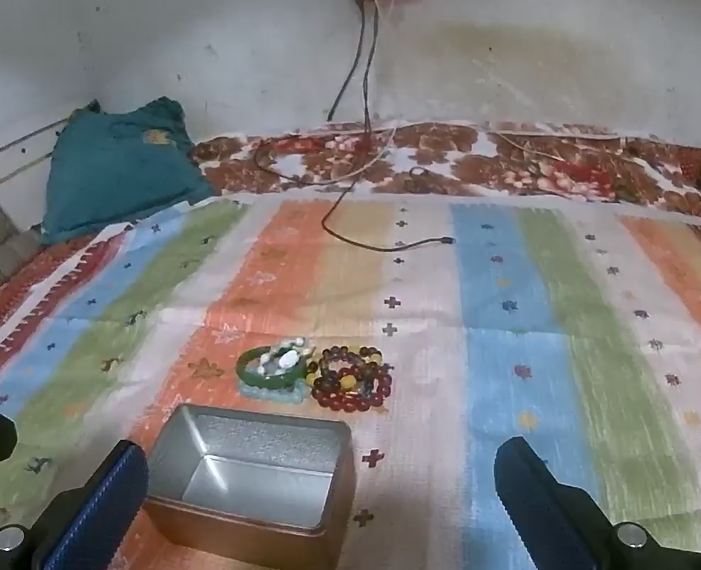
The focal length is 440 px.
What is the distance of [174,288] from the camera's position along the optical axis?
0.598m

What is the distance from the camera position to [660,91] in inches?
34.28

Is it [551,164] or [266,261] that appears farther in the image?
[551,164]

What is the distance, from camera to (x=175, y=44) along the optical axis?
3.533 feet

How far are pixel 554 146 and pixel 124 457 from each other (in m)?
1.079

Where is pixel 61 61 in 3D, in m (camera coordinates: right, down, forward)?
(-0.885, -0.735, 1.025)

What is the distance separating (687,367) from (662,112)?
0.890 m

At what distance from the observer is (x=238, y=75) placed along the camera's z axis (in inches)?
43.67

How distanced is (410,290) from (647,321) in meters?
0.320

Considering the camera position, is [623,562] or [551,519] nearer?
[623,562]

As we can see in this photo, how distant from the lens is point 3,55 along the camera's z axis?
0.815m

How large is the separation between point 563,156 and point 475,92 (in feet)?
0.921

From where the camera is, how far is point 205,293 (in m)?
0.582

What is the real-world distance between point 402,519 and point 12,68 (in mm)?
1403

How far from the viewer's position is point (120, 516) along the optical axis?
82 millimetres

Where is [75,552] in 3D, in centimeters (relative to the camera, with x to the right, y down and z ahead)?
(-5.4, 5.1, 6.1)

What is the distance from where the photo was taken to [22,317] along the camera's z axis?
575 millimetres

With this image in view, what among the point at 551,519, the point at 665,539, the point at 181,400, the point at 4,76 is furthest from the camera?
the point at 4,76

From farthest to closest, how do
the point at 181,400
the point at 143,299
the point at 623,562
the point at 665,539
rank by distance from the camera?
the point at 143,299, the point at 181,400, the point at 665,539, the point at 623,562

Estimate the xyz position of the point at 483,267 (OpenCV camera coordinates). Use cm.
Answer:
(18.6, -2.7, 59.5)

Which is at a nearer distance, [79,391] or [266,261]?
[79,391]

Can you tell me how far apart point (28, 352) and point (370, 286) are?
1.620 ft

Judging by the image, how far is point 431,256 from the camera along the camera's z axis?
24.80 inches
